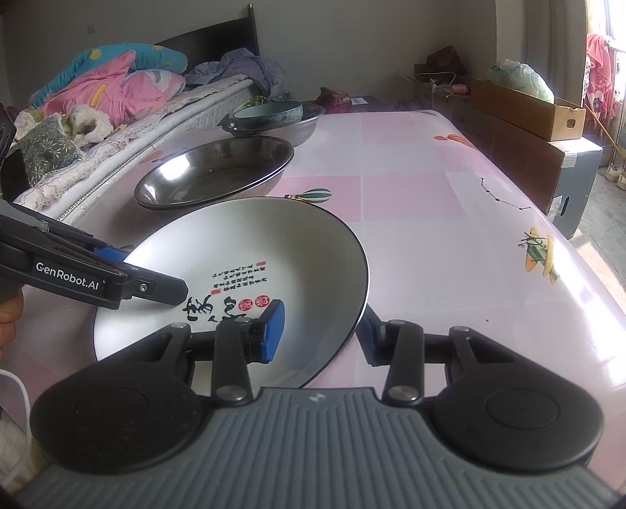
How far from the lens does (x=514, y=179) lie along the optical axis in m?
0.82

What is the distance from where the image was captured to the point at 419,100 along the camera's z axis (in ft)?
5.44

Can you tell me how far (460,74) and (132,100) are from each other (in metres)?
1.67

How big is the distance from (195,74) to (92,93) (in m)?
0.92

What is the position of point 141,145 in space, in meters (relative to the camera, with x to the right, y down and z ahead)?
(-0.467, -0.250, 0.649)

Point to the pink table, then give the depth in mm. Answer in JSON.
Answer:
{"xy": [450, 219], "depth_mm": 251}

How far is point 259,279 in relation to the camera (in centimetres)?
18.5

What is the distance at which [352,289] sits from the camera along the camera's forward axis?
14.4 cm

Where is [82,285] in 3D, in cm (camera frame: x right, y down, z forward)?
(-11.5, 2.2, 10.8)

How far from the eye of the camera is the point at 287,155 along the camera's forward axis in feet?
1.04

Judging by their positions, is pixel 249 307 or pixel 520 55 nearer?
pixel 249 307

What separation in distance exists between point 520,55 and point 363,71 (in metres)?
1.03

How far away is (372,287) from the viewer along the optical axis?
7.83 inches

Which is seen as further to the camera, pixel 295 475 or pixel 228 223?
pixel 228 223

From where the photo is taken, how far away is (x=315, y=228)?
186 mm

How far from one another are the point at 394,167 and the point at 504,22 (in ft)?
4.66

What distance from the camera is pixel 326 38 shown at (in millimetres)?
1593

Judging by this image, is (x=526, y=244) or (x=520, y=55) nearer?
(x=526, y=244)
